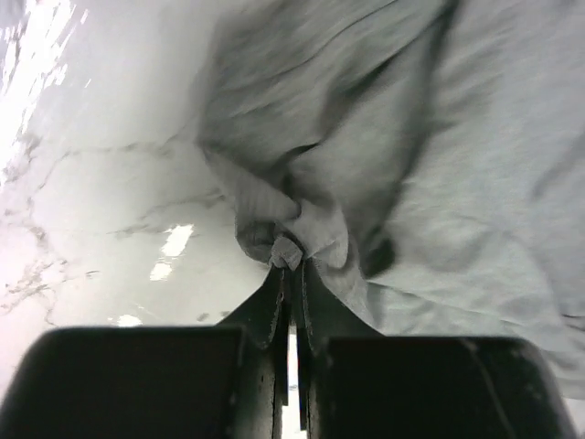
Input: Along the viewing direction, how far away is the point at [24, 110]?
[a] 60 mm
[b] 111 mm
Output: [b] 111 mm
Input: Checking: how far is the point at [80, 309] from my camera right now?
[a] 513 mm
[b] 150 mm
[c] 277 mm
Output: [b] 150 mm
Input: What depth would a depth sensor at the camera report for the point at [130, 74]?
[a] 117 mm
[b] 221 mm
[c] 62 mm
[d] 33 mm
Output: [a] 117 mm
